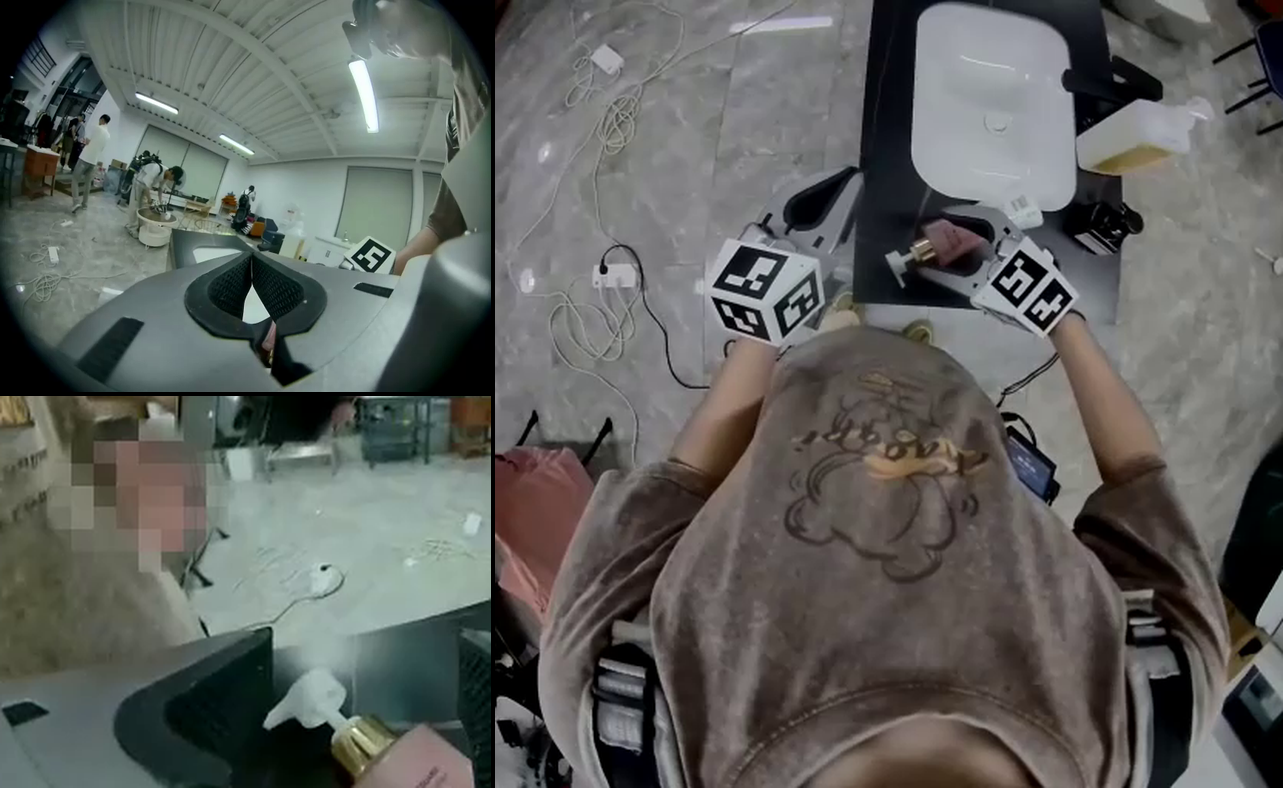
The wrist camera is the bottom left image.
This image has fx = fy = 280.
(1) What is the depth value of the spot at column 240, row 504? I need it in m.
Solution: I'd say 2.383 meters.
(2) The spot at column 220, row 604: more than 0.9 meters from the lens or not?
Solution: yes
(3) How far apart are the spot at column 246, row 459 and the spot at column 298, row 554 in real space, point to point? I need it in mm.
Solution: Looks like 1577 millimeters.
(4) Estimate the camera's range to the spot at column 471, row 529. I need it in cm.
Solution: 135.4 centimeters from the camera.
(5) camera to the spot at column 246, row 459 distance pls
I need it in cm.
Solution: The camera is 273.9 centimeters from the spot at column 246, row 459.
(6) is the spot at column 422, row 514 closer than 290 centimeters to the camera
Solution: yes
